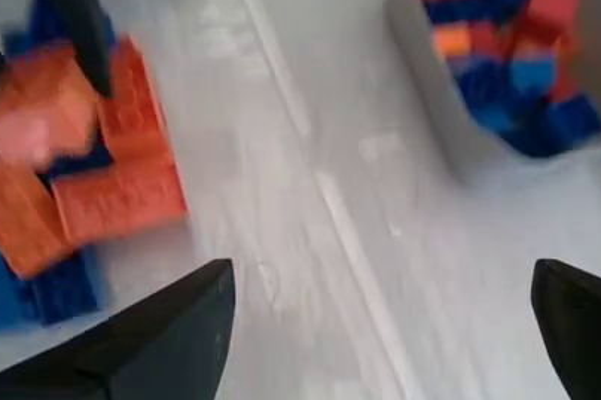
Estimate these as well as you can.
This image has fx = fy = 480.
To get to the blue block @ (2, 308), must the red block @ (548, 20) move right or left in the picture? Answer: left
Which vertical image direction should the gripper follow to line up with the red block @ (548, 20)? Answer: up
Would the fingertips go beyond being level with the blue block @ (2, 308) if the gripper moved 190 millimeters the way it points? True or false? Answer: true
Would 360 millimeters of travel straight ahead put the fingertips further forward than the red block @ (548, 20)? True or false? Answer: true
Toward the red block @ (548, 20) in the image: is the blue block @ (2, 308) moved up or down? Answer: up
